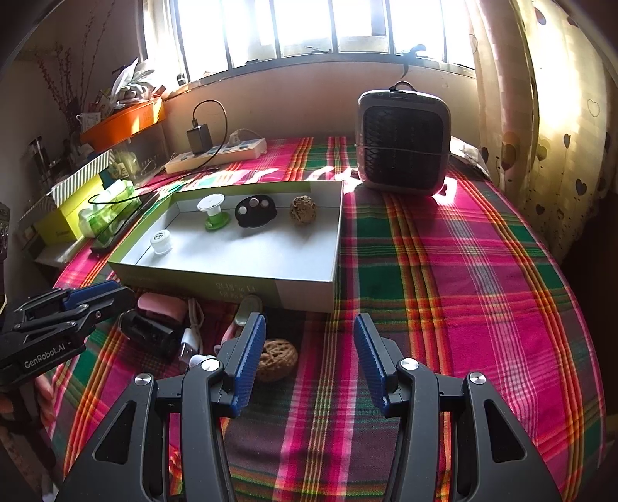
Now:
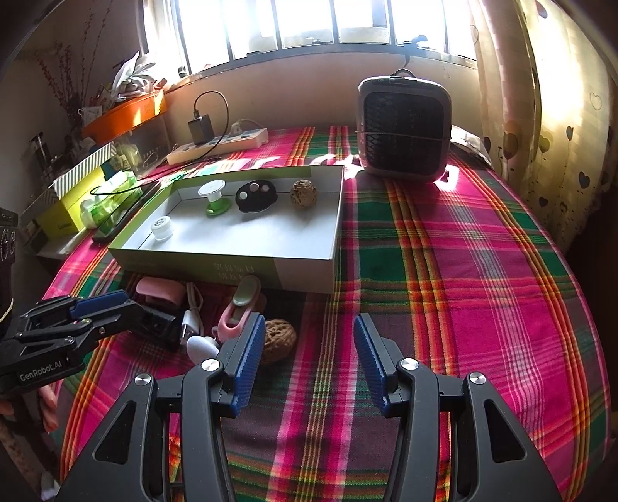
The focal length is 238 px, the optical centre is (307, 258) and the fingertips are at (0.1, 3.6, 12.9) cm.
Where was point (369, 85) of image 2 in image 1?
[369, 99]
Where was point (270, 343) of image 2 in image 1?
[273, 363]
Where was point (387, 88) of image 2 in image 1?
[387, 102]
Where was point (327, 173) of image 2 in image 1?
[327, 189]
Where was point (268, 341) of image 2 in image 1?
[271, 361]
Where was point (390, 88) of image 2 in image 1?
[390, 102]
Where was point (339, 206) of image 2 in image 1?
[339, 223]
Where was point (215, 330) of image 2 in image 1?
[217, 349]
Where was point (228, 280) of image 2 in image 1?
[228, 298]
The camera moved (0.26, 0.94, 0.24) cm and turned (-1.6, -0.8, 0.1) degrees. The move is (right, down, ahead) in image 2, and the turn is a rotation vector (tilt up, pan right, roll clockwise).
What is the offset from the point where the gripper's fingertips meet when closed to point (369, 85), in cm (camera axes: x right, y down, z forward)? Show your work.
Same point in image 1: (369, 99)
Lens distortion: too large to triangulate
Depth by eye ≈ 21.1 cm
Right of the camera ≈ 7.0 cm
Down from the camera ≈ -19.7 cm
Offset = (right, down, depth) − fingertips = (7.0, -19.7, 21.1) − (0.1, 3.6, 12.9) = (6.9, -23.3, 8.2) cm
Between the fingers? no
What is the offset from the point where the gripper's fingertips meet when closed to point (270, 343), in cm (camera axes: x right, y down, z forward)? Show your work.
Same point in image 1: (273, 363)
Lens distortion: too large to triangulate
Depth by eye ≈ 12.4 cm
Right of the camera ≈ -2.0 cm
Down from the camera ≈ 4.7 cm
Offset = (right, down, depth) − fingertips = (-2.0, 4.7, 12.4) − (0.1, 3.6, 12.9) = (-2.1, 1.1, -0.5) cm
Between the fingers? maybe
